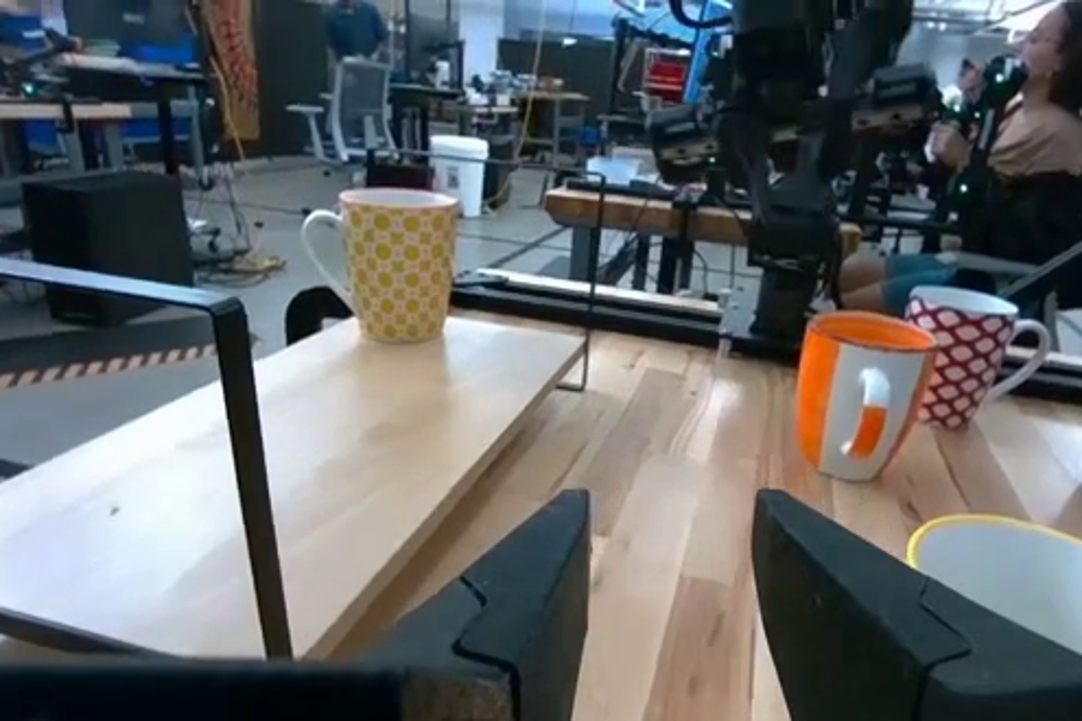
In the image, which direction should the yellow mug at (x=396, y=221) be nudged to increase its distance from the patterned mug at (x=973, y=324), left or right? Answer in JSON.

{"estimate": "left"}

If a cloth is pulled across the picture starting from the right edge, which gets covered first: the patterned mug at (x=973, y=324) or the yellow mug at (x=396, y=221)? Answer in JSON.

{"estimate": "the patterned mug"}

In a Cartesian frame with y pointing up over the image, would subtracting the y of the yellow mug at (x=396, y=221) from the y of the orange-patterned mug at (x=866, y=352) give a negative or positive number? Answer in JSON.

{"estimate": "negative"}

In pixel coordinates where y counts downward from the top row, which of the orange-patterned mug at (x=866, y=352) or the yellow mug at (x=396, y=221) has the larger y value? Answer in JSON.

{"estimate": "the orange-patterned mug"}

